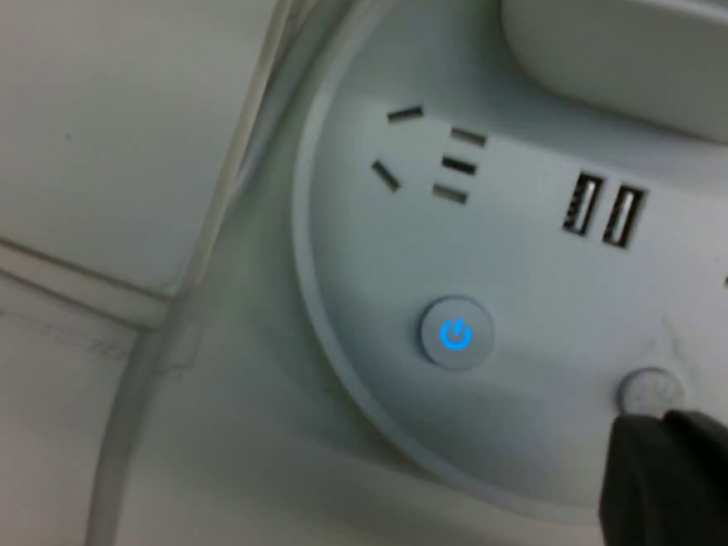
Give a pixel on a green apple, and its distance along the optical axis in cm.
not in view
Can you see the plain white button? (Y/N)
Y
